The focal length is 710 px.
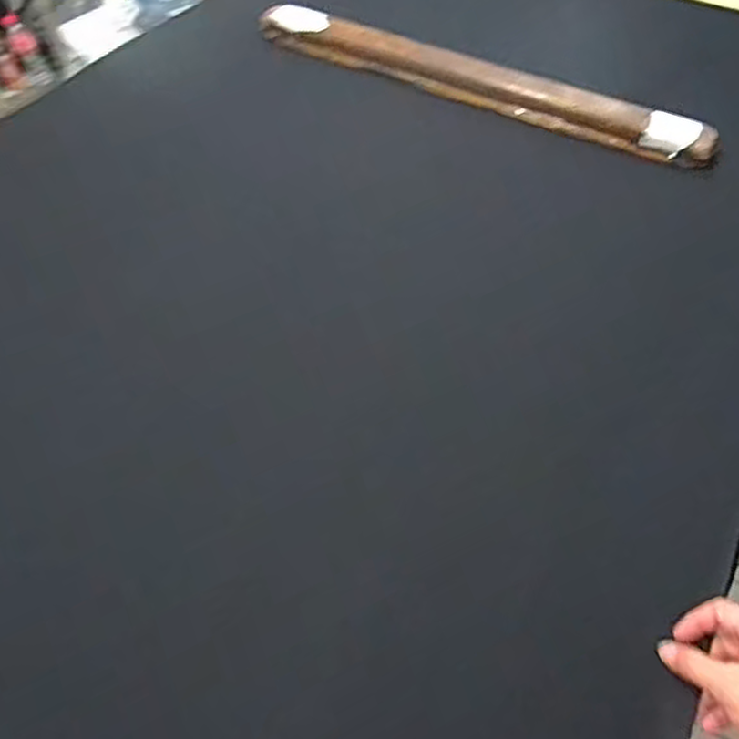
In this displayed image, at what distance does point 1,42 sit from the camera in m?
2.389

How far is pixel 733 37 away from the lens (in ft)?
4.800

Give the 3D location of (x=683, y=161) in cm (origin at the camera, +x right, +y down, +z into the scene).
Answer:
(47.0, -30.9, 96.8)

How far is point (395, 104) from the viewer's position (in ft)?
4.054

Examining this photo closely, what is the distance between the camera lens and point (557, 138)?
1075mm

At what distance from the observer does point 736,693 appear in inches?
20.87

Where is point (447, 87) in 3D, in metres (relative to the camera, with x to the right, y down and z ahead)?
(0.137, -0.486, 1.142)

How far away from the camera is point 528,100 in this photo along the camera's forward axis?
1.068 meters

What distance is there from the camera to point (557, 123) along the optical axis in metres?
1.057

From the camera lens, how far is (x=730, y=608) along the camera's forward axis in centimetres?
57.8

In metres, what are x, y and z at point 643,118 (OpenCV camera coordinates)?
(0.416, -0.380, 0.979)

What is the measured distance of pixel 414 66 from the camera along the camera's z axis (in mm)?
1164
